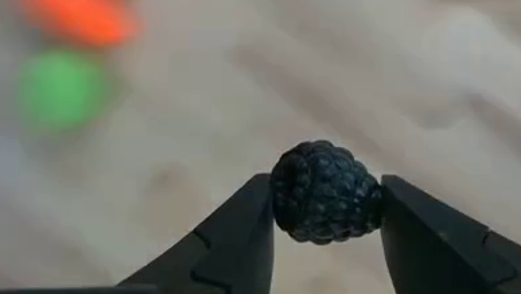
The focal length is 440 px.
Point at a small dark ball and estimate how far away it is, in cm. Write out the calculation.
Pixel: (326, 192)
Edge pixels: (319, 140), (332, 240)
Size in pixels = sqrt((332 - 319)^2 + (240 - 140)^2) = 101 px
Actual size ≈ 2.4 cm
Depth = focal length * actual size / size in pixels = 440 * 2.4 / 101 = 10.5 cm
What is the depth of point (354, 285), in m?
0.33
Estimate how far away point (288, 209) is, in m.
0.10
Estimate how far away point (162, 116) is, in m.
0.32
